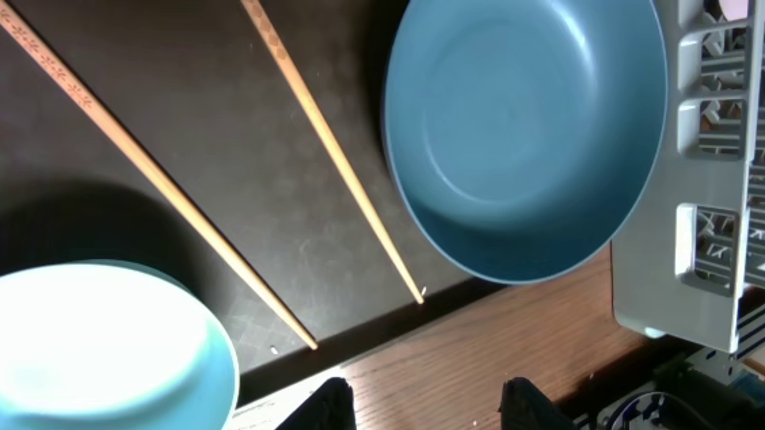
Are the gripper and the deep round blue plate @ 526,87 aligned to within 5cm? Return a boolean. False
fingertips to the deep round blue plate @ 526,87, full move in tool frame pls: Right: 6.9cm, up: 3.7cm, forward: 23.9cm
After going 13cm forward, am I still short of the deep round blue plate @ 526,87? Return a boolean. True
